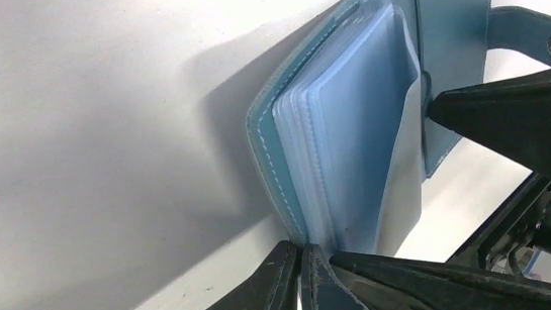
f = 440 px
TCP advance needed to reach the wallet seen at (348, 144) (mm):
19
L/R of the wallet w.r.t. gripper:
right
